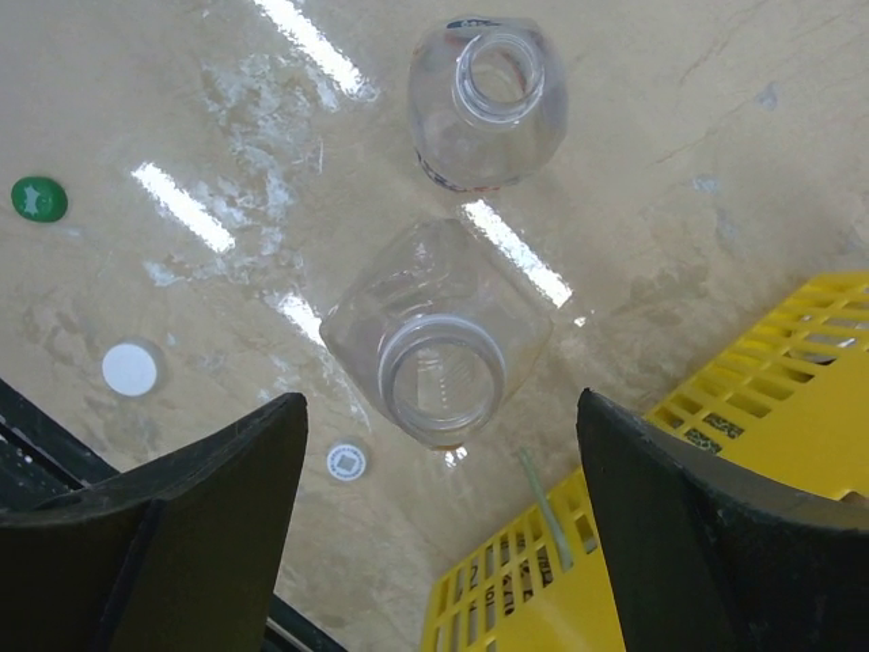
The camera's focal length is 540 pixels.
### how far to the white cap near (x=345, y=461) from the fingertips
(in inches) Leave out the unit.
11

### Euclidean distance, fingertips → the small labelled bottle near (x=486, y=102)? (in inches) Leave out the unit.
4

